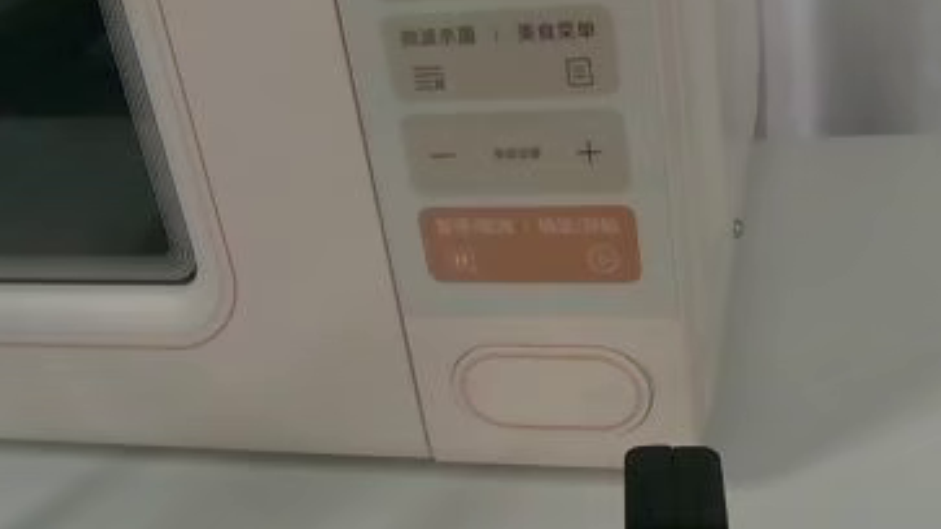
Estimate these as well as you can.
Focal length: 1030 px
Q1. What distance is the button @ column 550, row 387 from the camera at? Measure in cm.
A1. 29 centimeters

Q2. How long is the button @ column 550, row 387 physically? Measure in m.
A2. 0.05 meters

